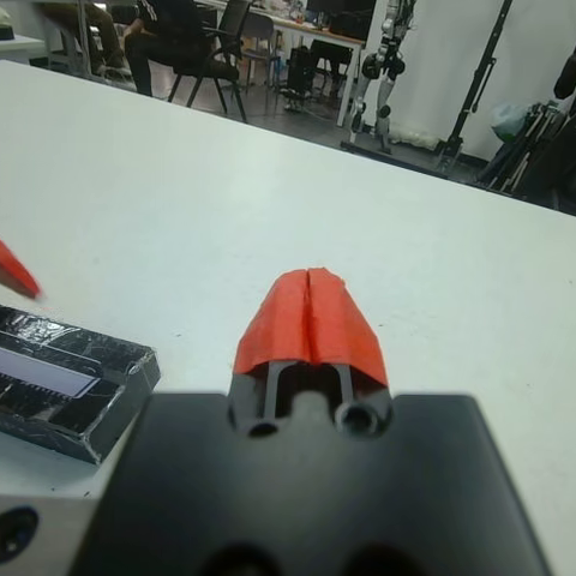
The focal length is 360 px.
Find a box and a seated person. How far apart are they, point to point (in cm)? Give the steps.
Box: pixel (55, 402), depth ≈ 16.8 cm
Seated person: pixel (168, 29), depth ≈ 253.9 cm
Offset across the image ≈ 223.1 cm
Depth offset = 253.9 − 16.8 = 237.1 cm
Straight-line distance = √(offset across the image² + depth offset²) = √(223.1² + 237.1²) = 325.6 cm
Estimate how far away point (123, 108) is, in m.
0.591
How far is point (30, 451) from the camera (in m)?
0.171
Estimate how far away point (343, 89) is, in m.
4.045
